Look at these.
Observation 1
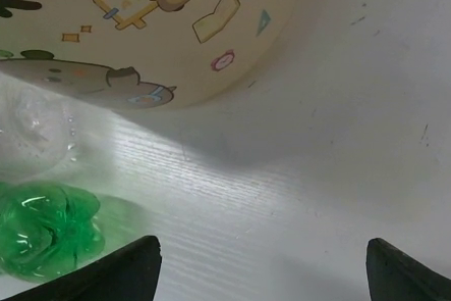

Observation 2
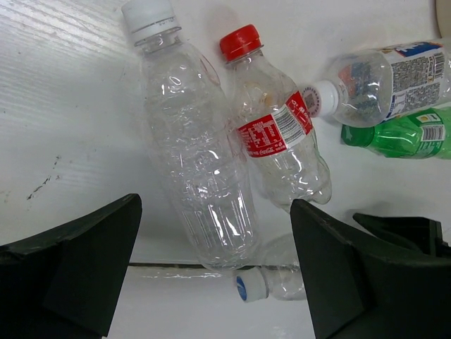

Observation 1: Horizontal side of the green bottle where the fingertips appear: right
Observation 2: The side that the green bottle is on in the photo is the right.
